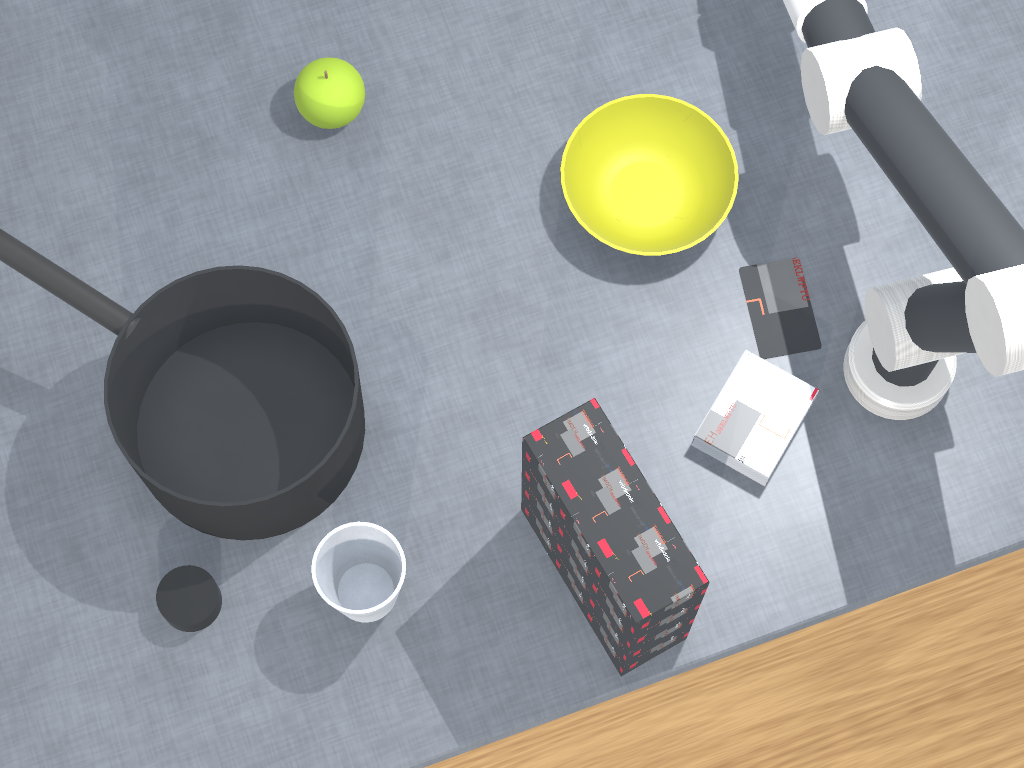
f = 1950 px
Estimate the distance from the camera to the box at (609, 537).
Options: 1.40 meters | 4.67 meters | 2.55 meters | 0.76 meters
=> 1.40 meters
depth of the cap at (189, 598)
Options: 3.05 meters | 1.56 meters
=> 1.56 meters
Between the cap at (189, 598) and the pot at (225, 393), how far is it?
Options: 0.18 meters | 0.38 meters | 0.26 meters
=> 0.18 meters
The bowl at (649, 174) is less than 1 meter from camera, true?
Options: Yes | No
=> No
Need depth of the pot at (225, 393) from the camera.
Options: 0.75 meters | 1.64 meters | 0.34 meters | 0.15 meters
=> 1.64 meters
